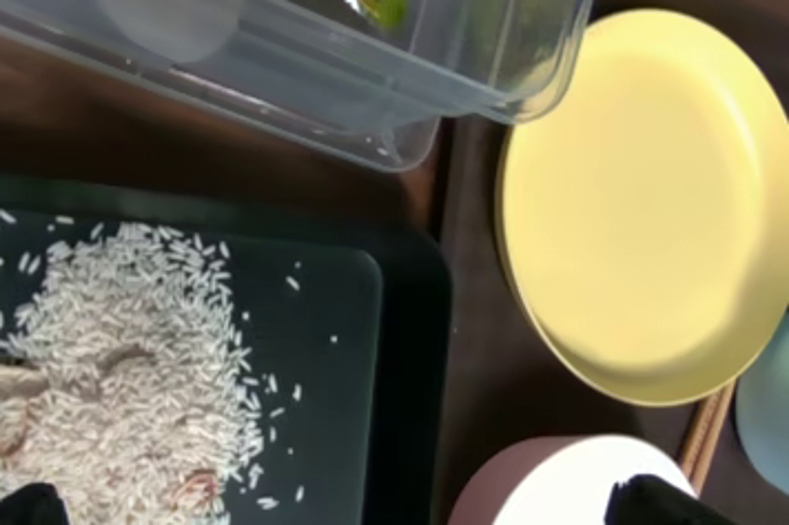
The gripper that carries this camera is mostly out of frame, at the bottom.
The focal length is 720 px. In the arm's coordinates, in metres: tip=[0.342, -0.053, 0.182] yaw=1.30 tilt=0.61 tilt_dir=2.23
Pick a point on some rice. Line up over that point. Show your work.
Rice: pixel (118, 415)
Going straight down, the gripper lands at: (140, 364)
Error right in the picture ≈ -0.008 m
Error up in the picture ≈ -0.017 m
Picture right, in the arm's axes = (cos(yaw), sin(yaw)) = (cos(1.30), sin(1.30)) = (0.267, 0.964)
Picture up, in the arm's axes = (-sin(yaw), cos(yaw)) = (-0.964, 0.267)
Move = error right × picture right + error up × picture up = -0.008 × (0.267, 0.964) + (-0.017) × (-0.964, 0.267) = (0.014, -0.012) m
Goal = tip + move = (0.342, -0.053) + (0.014, -0.012) = (0.356, -0.065) m
Length of the move = √(0.014² + (-0.012)²) = 0.018 m
Lined up to begin with (within 0.02 m)? 0.018 < 0.02, so yes
